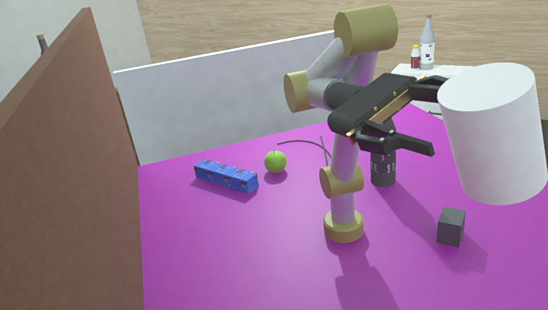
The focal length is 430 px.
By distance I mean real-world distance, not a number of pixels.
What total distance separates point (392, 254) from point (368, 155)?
1.329 feet

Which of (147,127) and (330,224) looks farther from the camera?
(147,127)

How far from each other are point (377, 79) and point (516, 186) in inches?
9.31

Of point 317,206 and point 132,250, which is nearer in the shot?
point 132,250

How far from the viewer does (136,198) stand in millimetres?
1055

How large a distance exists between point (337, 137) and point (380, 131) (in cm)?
25.0

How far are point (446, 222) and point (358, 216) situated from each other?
0.169 m

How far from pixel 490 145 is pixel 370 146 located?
0.438ft

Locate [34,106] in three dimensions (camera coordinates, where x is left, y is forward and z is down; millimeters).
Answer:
(235, 417, -48)

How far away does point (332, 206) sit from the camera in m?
0.849

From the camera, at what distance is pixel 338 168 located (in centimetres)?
78.0

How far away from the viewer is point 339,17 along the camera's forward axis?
587 mm

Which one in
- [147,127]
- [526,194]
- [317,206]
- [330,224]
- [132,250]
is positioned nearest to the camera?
[526,194]

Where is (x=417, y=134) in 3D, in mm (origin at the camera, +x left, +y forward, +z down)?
(-424, 1255, -62)

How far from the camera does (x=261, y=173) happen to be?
1154 millimetres

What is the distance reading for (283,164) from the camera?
44.15 inches

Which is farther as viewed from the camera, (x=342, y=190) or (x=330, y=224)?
(x=330, y=224)

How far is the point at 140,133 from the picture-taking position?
1.548 meters

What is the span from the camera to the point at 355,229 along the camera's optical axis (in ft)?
2.775

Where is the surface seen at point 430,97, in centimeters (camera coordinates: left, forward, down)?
(-18.9, 51.5, -6.9)

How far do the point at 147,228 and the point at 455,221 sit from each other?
2.173 feet

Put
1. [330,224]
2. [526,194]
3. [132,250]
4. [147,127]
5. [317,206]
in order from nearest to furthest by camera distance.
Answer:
[526,194] < [132,250] < [330,224] < [317,206] < [147,127]

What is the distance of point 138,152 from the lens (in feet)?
5.170
